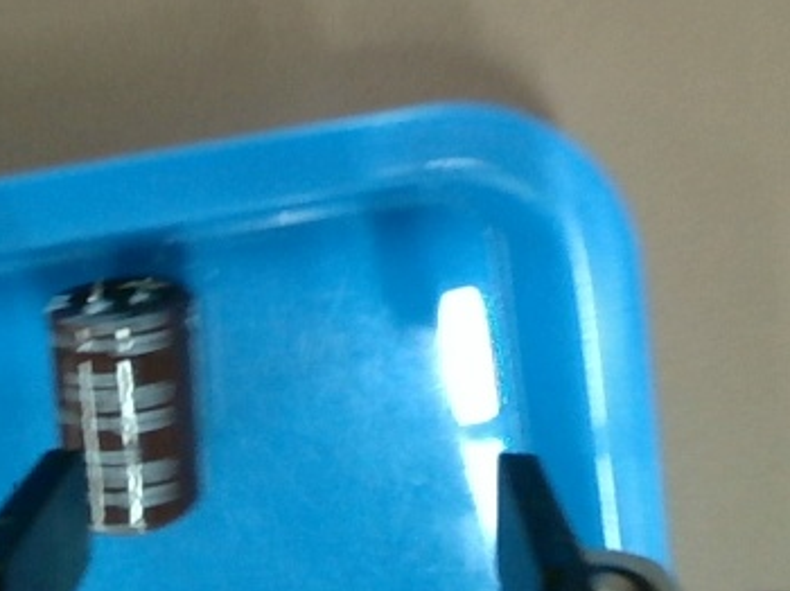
In the eye-in-hand camera, how far vertically is the dark brown cylindrical electrolytic capacitor at pixel column 120, row 332 from the gripper's approach line (millimeters)? Positive means down. -35
Is the dark brown cylindrical electrolytic capacitor at pixel column 120, row 332 left or right of the gripper, and by how much (millimeters)? Count right as positive. -32
